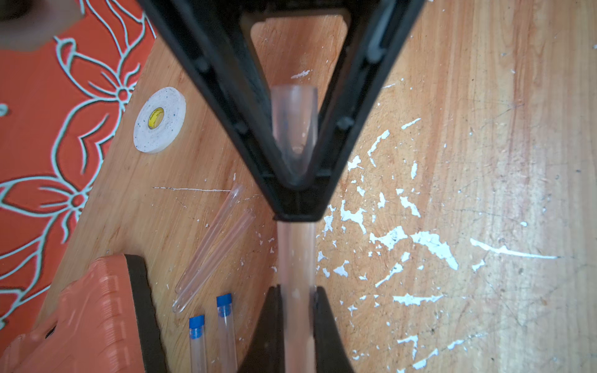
Where along the depth axis is the blue stopper seen at (224, 300), counting from the camera in millimeters? -> 231 mm
Does the camera see the spot at (108, 12) at a greater distance than the spot at (120, 234)? True or false? -> true
need distance the spot at (135, 41) to the blue stopper seen at (224, 300)
Use millimeters. -> 587 mm
Along the optical axis, what's the offset from the spot at (314, 79) to the spot at (135, 41) in millimeters? -> 214 mm
From the camera's point of view, which is nearer: the spot at (102, 25) or the spot at (433, 347)? -> the spot at (433, 347)
How much is the distance from the spot at (120, 234) to the spot at (433, 347) in millimeters? -> 450 mm
Can you tell how far the spot at (532, 337) is from the camera in millimeters? -> 145 mm
